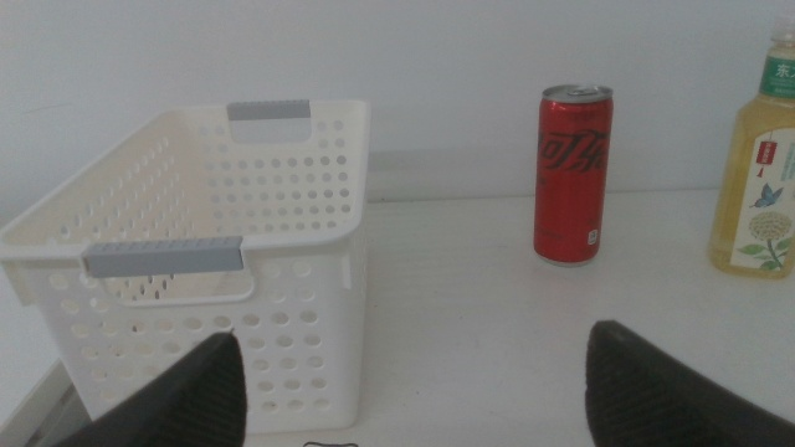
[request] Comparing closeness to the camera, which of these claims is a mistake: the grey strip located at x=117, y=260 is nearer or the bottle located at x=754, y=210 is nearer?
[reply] The bottle is nearer
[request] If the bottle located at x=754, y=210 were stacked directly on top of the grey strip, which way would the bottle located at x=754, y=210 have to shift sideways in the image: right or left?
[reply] Left
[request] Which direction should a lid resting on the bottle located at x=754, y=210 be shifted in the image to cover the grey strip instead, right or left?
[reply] Left
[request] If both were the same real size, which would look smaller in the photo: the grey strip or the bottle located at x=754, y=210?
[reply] The bottle
